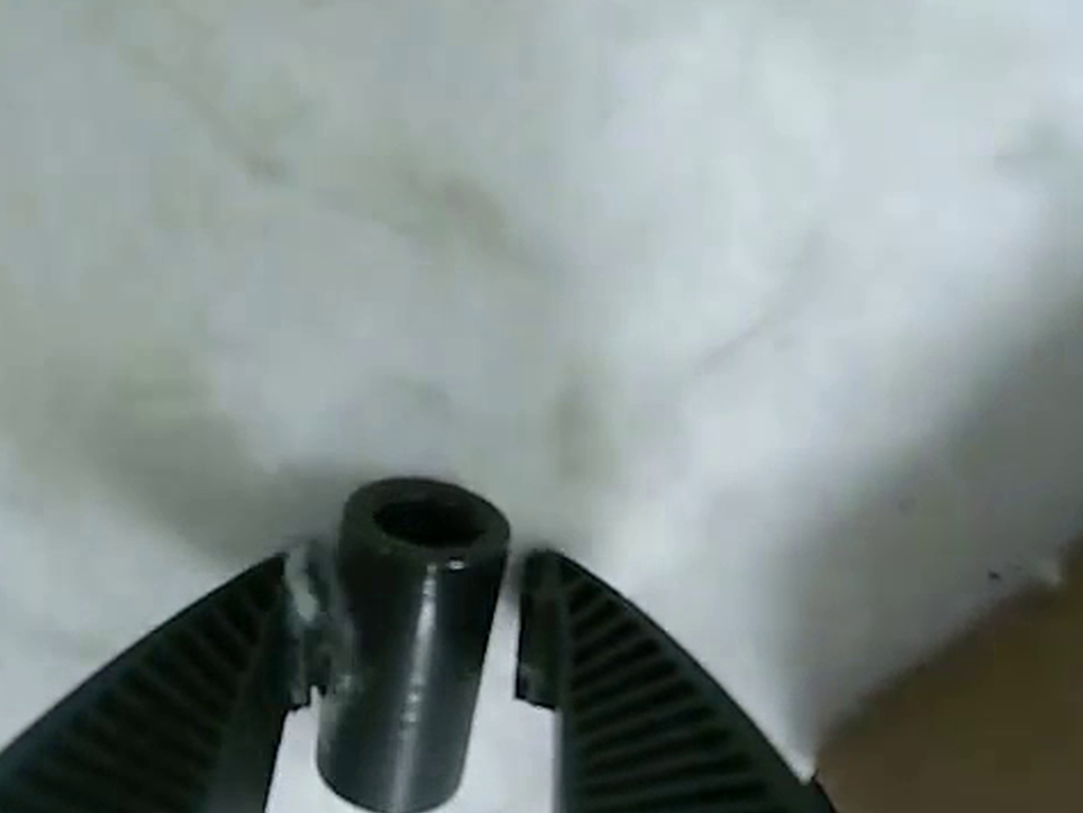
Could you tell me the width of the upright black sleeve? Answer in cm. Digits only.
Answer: 1.9
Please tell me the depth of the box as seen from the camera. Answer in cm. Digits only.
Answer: 11.4
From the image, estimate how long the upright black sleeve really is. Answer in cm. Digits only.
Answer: 4.0
